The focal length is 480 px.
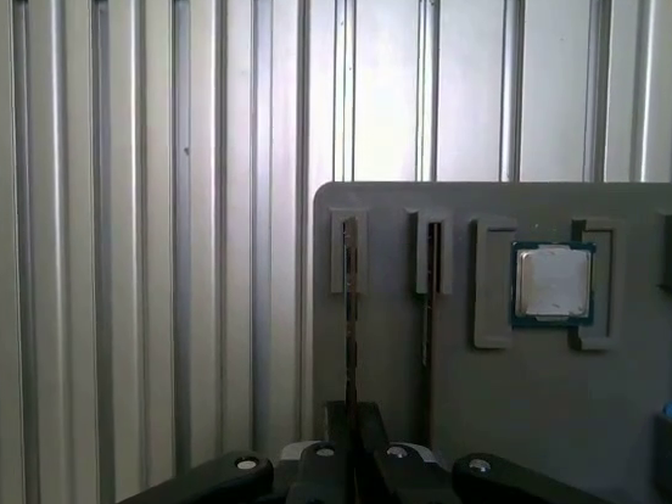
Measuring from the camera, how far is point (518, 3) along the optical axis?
233mm

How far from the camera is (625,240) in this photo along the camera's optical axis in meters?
0.216

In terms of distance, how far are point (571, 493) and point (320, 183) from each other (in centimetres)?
16.8

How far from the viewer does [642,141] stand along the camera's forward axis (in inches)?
9.06

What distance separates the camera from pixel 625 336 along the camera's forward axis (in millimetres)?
226

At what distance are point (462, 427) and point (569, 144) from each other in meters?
0.143

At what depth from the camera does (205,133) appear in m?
0.231

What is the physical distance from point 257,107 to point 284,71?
0.021 metres

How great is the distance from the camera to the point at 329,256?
0.734 ft

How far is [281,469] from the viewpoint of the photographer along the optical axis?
0.111 meters

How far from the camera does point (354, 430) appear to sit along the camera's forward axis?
0.144 metres

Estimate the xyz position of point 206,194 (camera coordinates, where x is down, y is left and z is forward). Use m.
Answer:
(-0.028, 0.063, 0.232)

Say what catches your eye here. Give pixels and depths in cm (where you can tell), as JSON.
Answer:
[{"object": "square silver processor", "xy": [553, 283], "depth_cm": 21.4}, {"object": "ram", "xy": [351, 312]}, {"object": "grey holder plate", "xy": [536, 398], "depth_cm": 22.7}]

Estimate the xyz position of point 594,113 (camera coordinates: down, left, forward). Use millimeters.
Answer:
(-65, -121, 231)
